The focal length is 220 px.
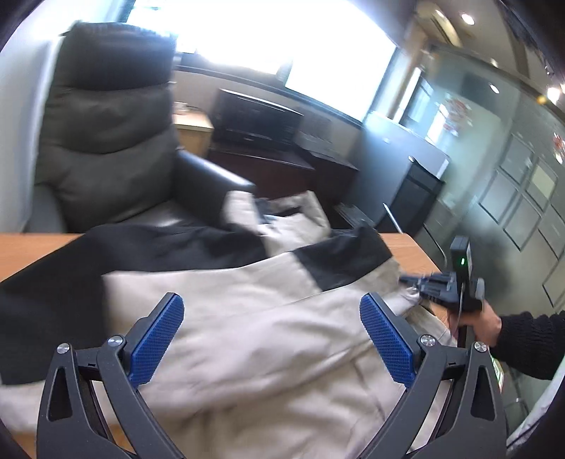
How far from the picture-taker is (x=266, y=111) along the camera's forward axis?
1.168 m

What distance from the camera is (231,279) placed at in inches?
11.41

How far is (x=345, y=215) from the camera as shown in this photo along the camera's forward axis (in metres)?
1.748

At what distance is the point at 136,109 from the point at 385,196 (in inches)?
74.05

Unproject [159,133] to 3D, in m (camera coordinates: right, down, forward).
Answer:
(-0.472, -0.427, 0.756)

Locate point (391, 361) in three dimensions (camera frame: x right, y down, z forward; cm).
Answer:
(5.2, 5.5, 7.3)

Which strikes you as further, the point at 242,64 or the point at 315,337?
the point at 242,64

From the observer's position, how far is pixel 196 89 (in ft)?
3.979

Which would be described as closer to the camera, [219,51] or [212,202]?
[212,202]

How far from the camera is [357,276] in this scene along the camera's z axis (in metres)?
0.382

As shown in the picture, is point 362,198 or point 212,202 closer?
point 212,202

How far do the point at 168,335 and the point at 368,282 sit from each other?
370mm

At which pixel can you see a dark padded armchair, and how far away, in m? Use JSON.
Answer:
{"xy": [113, 134], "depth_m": 0.583}

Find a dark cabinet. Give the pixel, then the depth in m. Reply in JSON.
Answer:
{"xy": [265, 174], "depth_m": 1.333}

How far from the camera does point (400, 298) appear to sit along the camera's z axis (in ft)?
1.175

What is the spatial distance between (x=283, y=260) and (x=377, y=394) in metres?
0.264

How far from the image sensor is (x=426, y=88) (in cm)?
131.2

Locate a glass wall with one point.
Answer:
[512,177]

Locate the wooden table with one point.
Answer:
[32,247]

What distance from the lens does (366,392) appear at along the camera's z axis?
0.713 feet

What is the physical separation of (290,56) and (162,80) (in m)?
1.145
